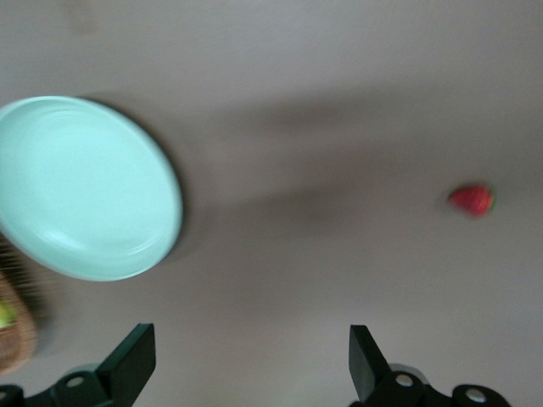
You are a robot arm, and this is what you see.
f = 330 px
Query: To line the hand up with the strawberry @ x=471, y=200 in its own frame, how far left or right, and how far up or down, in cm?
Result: In the gripper's own frame, pointing the fingers straight at the strawberry @ x=471, y=200 calls for a shift of 19.8 centimetres to the right and 5.6 centimetres up.
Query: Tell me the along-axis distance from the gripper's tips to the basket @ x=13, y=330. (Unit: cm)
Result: The remaining forward travel before the fingers are even with the basket @ x=13, y=330 is 24.6 centimetres.
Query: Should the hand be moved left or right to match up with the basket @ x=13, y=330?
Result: In this image, the basket @ x=13, y=330 sits on the gripper's left.
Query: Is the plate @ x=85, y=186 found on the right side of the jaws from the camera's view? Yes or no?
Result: No.
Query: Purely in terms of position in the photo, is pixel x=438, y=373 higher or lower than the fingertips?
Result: In the photo, pixel x=438, y=373 appears lower than the fingertips.
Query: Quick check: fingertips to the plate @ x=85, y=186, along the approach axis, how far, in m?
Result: Counting only the direction the gripper points, the plate @ x=85, y=186 is ahead of the jaw tips by 0.186 metres.
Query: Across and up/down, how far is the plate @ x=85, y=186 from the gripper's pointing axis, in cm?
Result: In the end effector's frame, pointing the fingers straight at the plate @ x=85, y=186 calls for a shift of 18.9 centimetres to the left and 6.7 centimetres up.
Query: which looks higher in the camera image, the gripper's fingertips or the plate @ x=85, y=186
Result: In the camera image, the plate @ x=85, y=186 appears higher than the gripper's fingertips.
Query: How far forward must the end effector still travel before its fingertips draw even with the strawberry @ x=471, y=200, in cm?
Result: The forward distance from the fingertips along the gripper's axis to the strawberry @ x=471, y=200 is 15.2 centimetres.
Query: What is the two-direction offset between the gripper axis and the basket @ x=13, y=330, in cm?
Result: The in-plane displacement from the gripper axis to the basket @ x=13, y=330 amounts to 32.6 centimetres to the left and 11.9 centimetres down.
